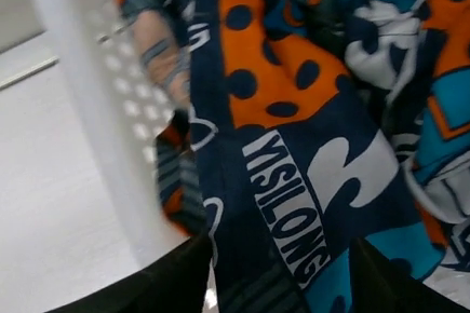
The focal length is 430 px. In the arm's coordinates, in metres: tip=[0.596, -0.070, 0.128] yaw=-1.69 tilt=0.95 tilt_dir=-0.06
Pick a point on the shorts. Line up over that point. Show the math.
Shorts: at (296, 128)
Going straight down, the gripper lands at: (280, 245)
Offset right in the image ≈ 0.006 m
Offset up in the image ≈ 0.045 m
Image right, in the arm's axes = (cos(yaw), sin(yaw)) = (cos(-1.69), sin(-1.69)) = (-0.119, -0.993)
Image up, in the arm's axes = (-sin(yaw), cos(yaw)) = (0.993, -0.119)
Move = offset right · image right + offset up · image up = 0.006 · (-0.119, -0.993) + 0.045 · (0.993, -0.119) = (0.044, -0.011) m
Goal = tip + move = (0.596, -0.070) + (0.044, -0.011) = (0.640, -0.081) m
Distance to move = √(0.044² + (-0.011)²) = 0.045 m
Lined up to begin with (within 0.02 m)? 0.045 ≥ 0.02, so no
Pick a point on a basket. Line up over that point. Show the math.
Basket: at (81, 65)
Going straight down, the gripper lands at: (280, 245)
Offset right in the image ≈ -0.078 m
Offset up in the image ≈ 0.070 m
Image right, in the arm's axes = (cos(yaw), sin(yaw)) = (cos(-1.69), sin(-1.69)) = (-0.119, -0.993)
Image up, in the arm's axes = (-sin(yaw), cos(yaw)) = (0.993, -0.119)
Move = offset right · image right + offset up · image up = -0.078 · (-0.119, -0.993) + 0.070 · (0.993, -0.119) = (0.079, 0.069) m
Goal = tip + move = (0.596, -0.070) + (0.079, 0.069) = (0.675, -0.001) m
Distance to move = √(0.079² + 0.069²) = 0.105 m
Lined up to begin with (within 0.02 m)? 0.105 ≥ 0.02, so no
